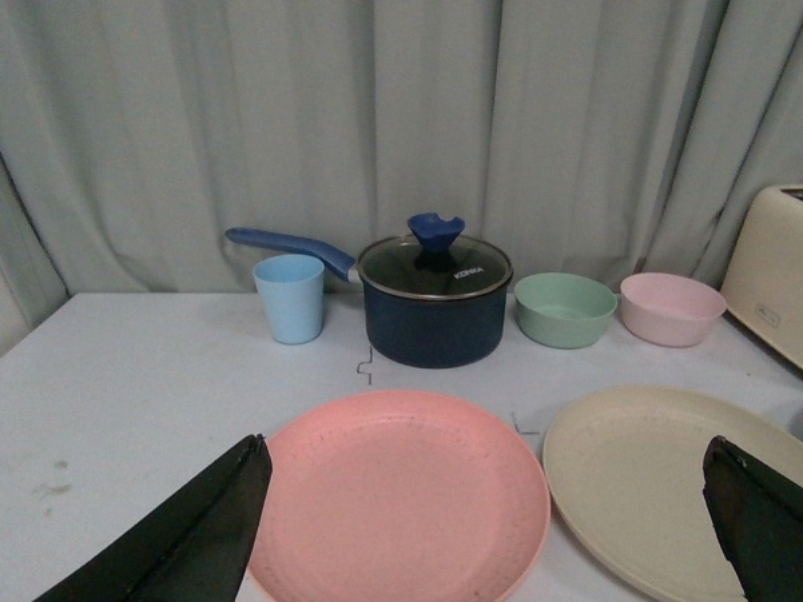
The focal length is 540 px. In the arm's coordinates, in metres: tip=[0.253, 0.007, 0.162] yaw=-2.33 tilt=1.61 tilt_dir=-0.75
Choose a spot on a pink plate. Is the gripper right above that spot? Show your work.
Pink plate: pixel (402, 507)
Where the gripper would land: below the picture
Error right in the picture ≈ -0.020 m
Error up in the picture ≈ 0.225 m
Picture right, in the arm's axes = (cos(yaw), sin(yaw)) = (cos(-2.33), sin(-2.33)) = (-0.688, -0.725)
Picture up, in the arm's axes = (-sin(yaw), cos(yaw)) = (0.725, -0.688)
Move = error right × picture right + error up × picture up = -0.020 × (-0.688, -0.725) + 0.225 × (0.725, -0.688) = (0.177, -0.140) m
Goal = tip + move = (0.253, 0.007) + (0.177, -0.140) = (0.430, -0.133) m
Length of the move = √(0.177² + (-0.140)²) = 0.226 m
Lined up (within 0.02 m)? 0.226 ≥ 0.02, so no
